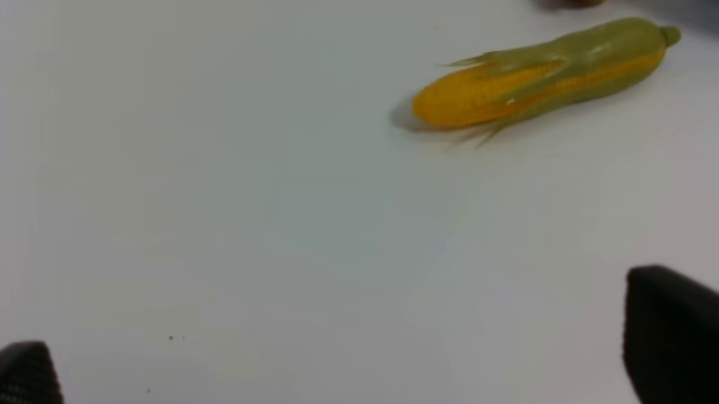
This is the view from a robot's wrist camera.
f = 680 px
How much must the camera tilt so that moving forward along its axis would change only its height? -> 36°.
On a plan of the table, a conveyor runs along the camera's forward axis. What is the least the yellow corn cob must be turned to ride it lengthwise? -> 75°.
